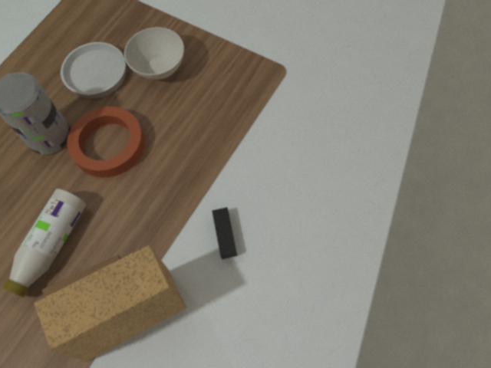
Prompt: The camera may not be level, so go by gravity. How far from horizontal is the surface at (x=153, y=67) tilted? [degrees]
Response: 0 degrees

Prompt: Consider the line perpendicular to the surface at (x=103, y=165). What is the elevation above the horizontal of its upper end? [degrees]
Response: 90 degrees

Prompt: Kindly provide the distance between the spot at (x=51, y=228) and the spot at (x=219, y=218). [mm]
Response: 223 millimeters

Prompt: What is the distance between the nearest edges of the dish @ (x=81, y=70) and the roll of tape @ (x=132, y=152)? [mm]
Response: 33 millimeters

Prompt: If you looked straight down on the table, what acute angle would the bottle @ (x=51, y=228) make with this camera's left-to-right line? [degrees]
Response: 67 degrees

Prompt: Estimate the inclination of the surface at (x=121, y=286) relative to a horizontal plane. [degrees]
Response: 0 degrees

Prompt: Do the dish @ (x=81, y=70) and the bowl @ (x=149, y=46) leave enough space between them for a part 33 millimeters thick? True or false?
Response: False

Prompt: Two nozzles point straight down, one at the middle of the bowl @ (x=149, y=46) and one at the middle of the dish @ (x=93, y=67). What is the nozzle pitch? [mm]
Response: 104 millimeters

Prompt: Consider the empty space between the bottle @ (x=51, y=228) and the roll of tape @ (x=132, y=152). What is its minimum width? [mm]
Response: 47 millimeters

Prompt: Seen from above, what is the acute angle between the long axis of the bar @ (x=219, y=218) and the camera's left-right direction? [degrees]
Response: 79 degrees

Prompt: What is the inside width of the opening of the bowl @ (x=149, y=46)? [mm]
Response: 89 millimeters

